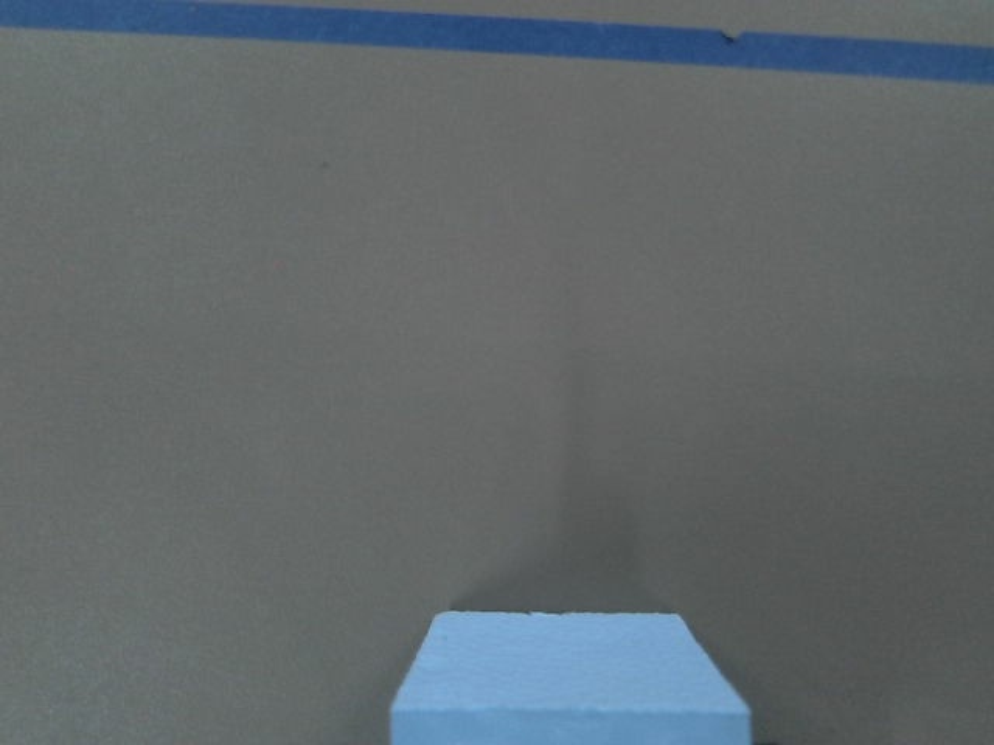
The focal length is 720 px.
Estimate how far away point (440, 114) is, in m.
0.195
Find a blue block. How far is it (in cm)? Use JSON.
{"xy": [494, 679], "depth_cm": 13.1}
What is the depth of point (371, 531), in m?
0.189
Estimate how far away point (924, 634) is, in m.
0.179
